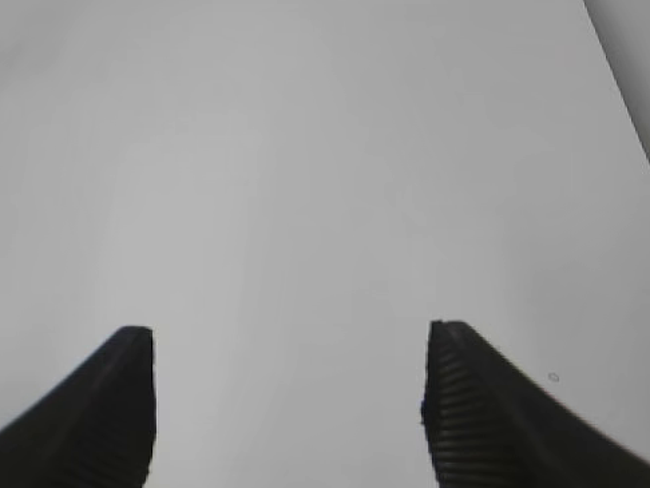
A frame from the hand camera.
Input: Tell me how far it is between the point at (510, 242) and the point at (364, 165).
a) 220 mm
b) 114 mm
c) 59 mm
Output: b) 114 mm
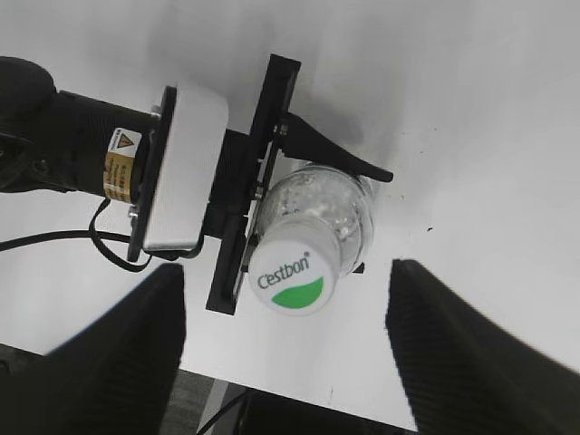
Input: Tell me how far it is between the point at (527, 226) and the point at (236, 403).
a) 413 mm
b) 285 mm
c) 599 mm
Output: b) 285 mm
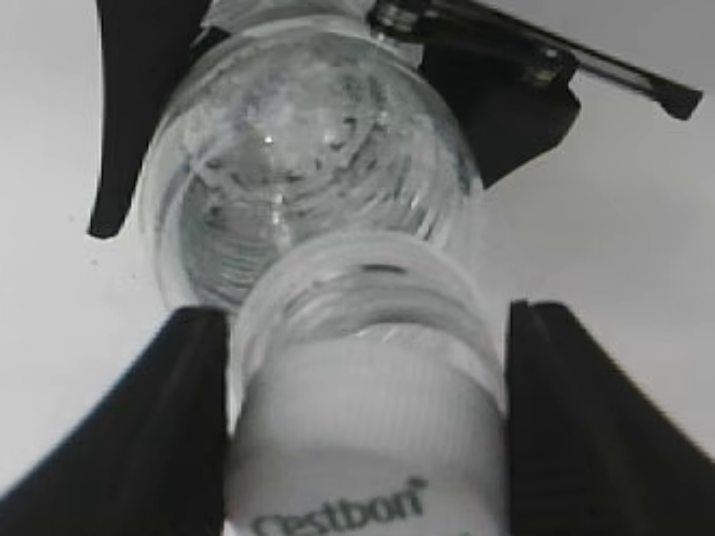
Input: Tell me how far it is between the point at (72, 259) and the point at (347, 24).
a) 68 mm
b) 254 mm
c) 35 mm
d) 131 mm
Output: d) 131 mm
